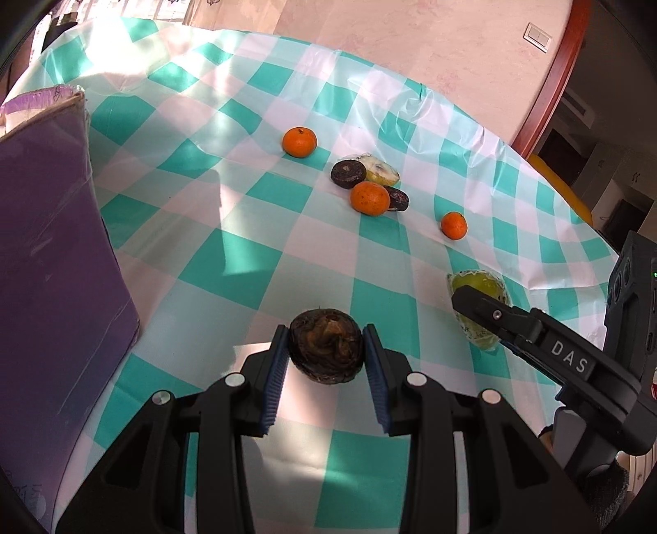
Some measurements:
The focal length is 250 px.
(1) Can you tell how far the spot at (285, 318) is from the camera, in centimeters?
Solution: Approximately 15.0 cm
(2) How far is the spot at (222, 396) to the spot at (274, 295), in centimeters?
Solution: Approximately 9.7 cm
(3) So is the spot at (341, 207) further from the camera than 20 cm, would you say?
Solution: Yes
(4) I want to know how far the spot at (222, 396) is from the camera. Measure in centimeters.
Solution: Approximately 6.5 cm
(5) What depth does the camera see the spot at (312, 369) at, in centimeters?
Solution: Approximately 10.4 cm
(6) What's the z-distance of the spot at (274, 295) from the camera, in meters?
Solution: Approximately 0.160 m
